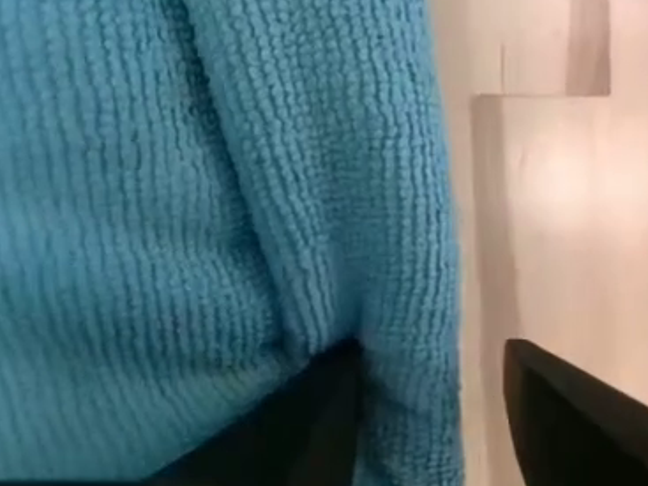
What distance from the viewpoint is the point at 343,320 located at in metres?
0.10

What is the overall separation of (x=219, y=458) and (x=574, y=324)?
101 millimetres

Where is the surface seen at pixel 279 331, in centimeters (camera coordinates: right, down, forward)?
(-0.8, 1.6, 10.3)

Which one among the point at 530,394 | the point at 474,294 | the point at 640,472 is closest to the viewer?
the point at 640,472

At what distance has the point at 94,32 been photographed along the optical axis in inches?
3.45

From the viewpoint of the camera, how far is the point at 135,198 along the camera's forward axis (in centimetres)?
9.2

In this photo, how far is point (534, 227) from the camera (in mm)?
125

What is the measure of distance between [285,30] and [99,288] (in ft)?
0.16

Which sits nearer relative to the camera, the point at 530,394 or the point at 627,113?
the point at 530,394

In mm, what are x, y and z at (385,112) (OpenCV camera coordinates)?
(10, -21, 93)

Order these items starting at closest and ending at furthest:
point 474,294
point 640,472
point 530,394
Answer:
1. point 640,472
2. point 530,394
3. point 474,294

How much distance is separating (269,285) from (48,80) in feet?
0.15

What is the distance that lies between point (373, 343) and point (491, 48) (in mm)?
65

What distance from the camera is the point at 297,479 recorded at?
6.1 cm

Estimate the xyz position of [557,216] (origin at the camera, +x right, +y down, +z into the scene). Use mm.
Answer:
(54, -6, 128)

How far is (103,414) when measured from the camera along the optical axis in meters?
0.10

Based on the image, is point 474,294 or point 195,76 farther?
point 474,294

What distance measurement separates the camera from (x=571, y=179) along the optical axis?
12.9 cm

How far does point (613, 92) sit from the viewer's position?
0.432 ft

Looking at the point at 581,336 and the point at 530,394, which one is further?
the point at 581,336

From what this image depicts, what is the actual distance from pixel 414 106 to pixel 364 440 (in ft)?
0.20

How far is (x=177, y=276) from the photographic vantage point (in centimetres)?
9.4
